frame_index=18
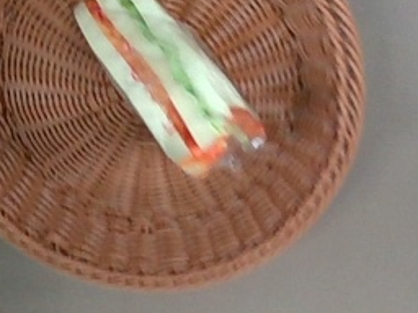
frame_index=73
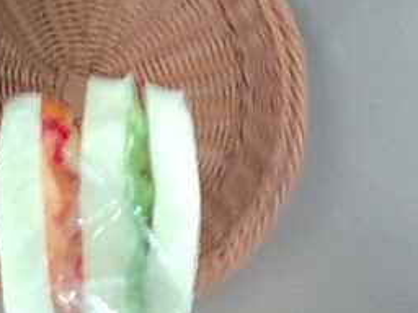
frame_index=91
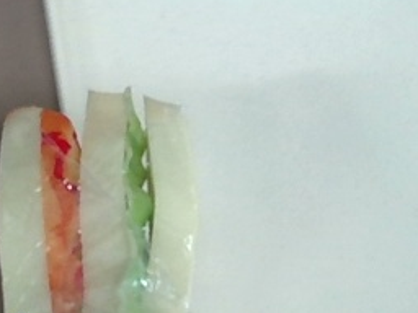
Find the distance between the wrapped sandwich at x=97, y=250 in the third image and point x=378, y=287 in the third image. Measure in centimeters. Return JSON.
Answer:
{"value_cm": 18.9}
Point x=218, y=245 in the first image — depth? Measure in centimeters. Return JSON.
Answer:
{"value_cm": 47.9}
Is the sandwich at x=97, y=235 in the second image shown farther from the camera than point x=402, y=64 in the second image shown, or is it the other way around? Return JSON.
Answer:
{"value": "point x=402, y=64 in the second image shown"}
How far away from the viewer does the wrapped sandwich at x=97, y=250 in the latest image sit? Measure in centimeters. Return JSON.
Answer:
{"value_cm": 16.6}
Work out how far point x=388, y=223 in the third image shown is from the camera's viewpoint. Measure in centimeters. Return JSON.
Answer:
{"value_cm": 30.7}
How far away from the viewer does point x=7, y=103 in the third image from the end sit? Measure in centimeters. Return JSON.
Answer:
{"value_cm": 46.5}
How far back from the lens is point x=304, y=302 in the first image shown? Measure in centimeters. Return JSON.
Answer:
{"value_cm": 54.5}
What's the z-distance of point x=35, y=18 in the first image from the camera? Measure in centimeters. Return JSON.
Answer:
{"value_cm": 43.9}
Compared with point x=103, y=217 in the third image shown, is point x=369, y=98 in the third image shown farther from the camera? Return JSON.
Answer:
{"value": true}
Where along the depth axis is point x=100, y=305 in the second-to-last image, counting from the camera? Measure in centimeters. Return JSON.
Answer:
{"value_cm": 15.5}
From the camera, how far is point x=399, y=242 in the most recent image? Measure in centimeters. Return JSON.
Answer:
{"value_cm": 30.9}
